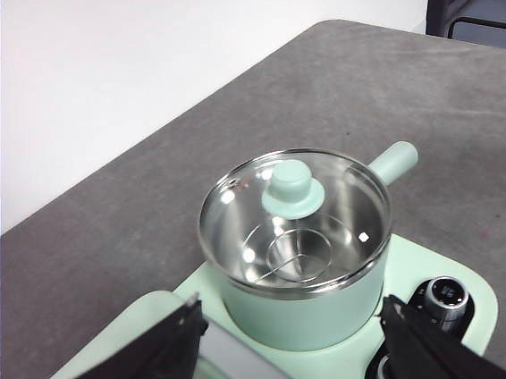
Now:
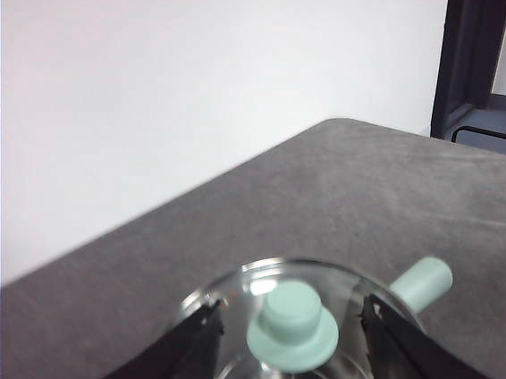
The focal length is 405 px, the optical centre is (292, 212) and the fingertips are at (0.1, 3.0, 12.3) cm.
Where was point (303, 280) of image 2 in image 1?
[298, 160]
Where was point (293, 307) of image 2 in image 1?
[291, 174]
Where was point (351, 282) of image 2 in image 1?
[336, 163]
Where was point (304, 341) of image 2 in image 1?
[300, 199]
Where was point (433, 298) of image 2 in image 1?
[402, 172]
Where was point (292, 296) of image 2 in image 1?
[290, 167]
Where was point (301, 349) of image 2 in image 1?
[299, 204]
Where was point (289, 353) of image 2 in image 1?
[290, 207]
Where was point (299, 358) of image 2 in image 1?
[298, 210]
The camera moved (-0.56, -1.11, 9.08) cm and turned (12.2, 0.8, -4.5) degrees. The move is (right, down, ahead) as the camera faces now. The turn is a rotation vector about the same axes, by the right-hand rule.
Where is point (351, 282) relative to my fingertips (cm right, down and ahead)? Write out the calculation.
Same point in image 1: (336, 163)
Lens distortion: small
With the camera's turn undone = (336, 163) rotated by (-12.2, -0.8, 4.5) degrees = (330, 253)
Disparity in y = 253 - 282 = -29 px
Pixels from centre = 253 - 212 = 41 px
Depth = (focal length × move down - pixels from centre × move ahead) / disparity = (405 × (-1.11) - 41 × 9.08) / (-29) = (-449.55 - 372.28) / (-29) = -821.83 / (-29) = 28.3 cm
Right of the camera = (x - centre x) × depth / focal length = (351 - 292) × 28.3 / 405 = 4.1 cm
Down from the camera = (y - centre y) × depth / focal length = (282 - 212) × 28.3 / 405 = 4.9 cm
Offset = (right, down, depth) - fingertips = (4.1, 4.9, 28.3) - (0.1, 3.0, 12.3) = (4.0, 1.9, 16.0) cm
Would closing now pinch that exact spot? no
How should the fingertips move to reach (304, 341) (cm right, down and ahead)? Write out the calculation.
Same point in image 1: (300, 199)
Lens distortion: small
With the camera's turn undone = (300, 199) rotated by (-12.2, -0.8, 4.5) degrees = (292, 286)
Disparity in y = 286 - 341 = -55 px
Pixels from centre = 286 - 212 = 74 px
Depth = (focal length × move down - pixels from centre × move ahead) / disparity = (405 × (-1.11) - 74 × 9.08) / (-55) = (-449.55 - 671.92) / (-55) = -1121.47 / (-55) = 20.4 cm
Right of the camera = (x - centre x) × depth / focal length = (304 - 292) × 20.4 / 405 = 0.6 cm
Down from the camera = (y - centre y) × depth / focal length = (341 - 212) × 20.4 / 405 = 6.5 cm
Offset = (right, down, depth) - fingertips = (0.6, 6.5, 20.4) - (0.1, 3.0, 12.3) = (0.5, 3.5, 8.1) cm
Would closing now pinch that exact spot? no
